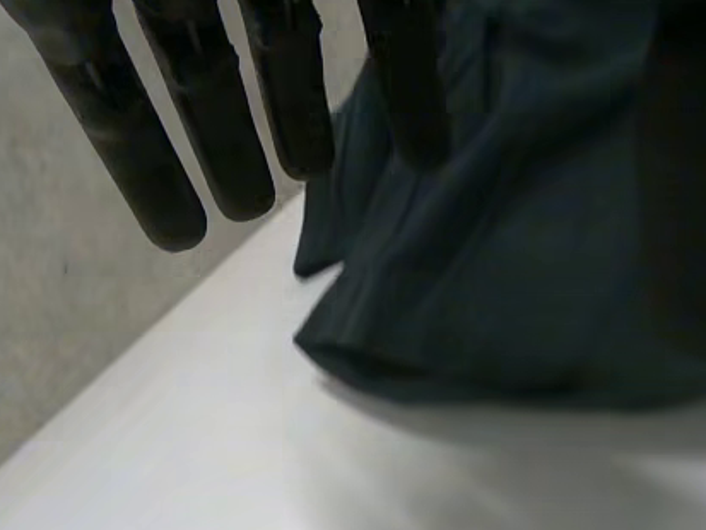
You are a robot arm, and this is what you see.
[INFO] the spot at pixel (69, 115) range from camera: 658 mm.
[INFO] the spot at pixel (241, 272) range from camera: 646 mm.
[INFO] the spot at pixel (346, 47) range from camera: 756 mm.
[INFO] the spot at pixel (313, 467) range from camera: 302 mm.
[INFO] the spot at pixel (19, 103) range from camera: 642 mm.
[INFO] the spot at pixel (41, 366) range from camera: 670 mm.
